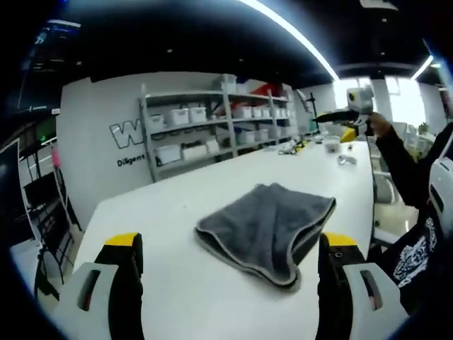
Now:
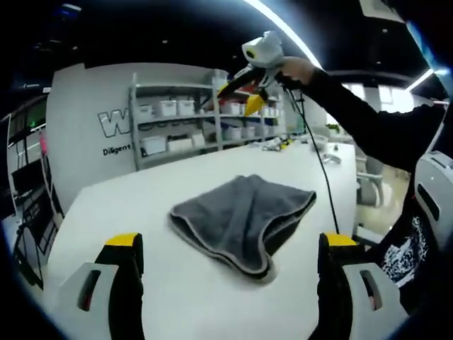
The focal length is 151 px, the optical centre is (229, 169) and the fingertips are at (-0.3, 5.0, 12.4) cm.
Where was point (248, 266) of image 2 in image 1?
[279, 278]
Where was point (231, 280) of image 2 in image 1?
[261, 292]
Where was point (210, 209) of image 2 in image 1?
[236, 222]
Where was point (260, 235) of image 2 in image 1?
[289, 248]
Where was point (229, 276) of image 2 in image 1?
[260, 289]
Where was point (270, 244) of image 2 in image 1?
[297, 255]
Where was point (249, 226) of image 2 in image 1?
[276, 238]
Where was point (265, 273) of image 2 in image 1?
[293, 283]
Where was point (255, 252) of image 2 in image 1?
[284, 264]
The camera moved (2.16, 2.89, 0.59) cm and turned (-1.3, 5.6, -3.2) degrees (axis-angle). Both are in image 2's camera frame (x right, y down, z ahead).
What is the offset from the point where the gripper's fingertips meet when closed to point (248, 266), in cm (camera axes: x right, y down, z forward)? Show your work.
In image 1: (279, 278)
Lens distortion: too large to triangulate
Depth by eye ~ 18.3 cm
Right of the camera ~ 2.9 cm
Down from the camera ~ 13.8 cm
Offset = (right, down, depth) - fingertips = (2.9, 13.8, 18.3) - (-0.3, 5.0, 12.4) = (3.2, 8.8, 5.9) cm
Between the fingers? no
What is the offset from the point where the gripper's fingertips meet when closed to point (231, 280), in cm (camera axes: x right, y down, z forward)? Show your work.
In image 1: (261, 292)
Lens distortion: too large to triangulate
Depth by eye ~ 18.5 cm
Right of the camera ~ 0.3 cm
Down from the camera ~ 16.9 cm
Offset = (right, down, depth) - fingertips = (0.3, 16.9, 18.5) - (-0.3, 5.0, 12.4) = (0.6, 11.9, 6.1) cm
Between the fingers? no
